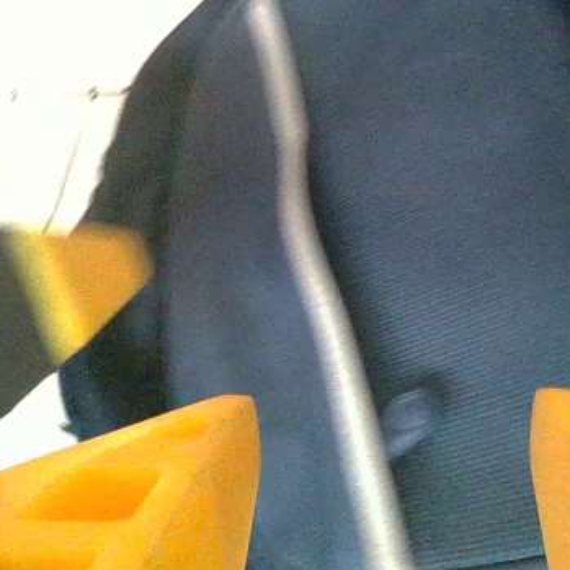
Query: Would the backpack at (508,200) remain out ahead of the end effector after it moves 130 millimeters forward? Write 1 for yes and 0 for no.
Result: 0
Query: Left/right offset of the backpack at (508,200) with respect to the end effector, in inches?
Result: right 1.4 inches
